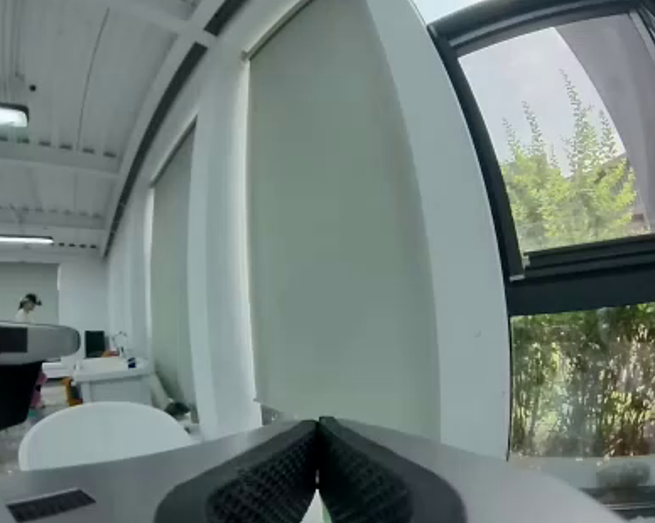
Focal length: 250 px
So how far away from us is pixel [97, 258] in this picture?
387.6 cm
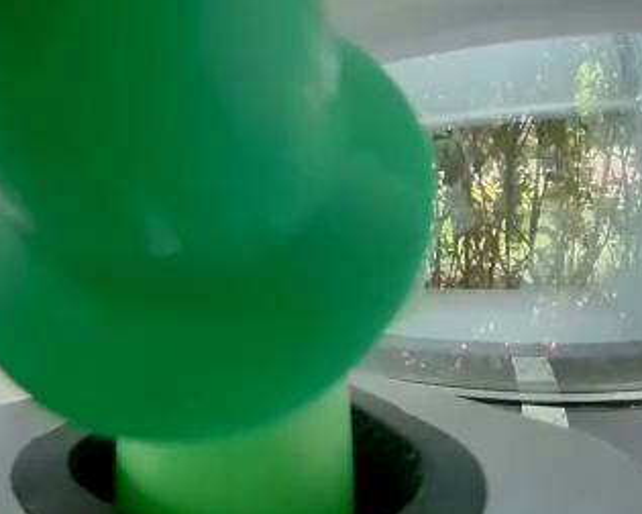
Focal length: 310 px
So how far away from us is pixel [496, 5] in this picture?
8.5 cm
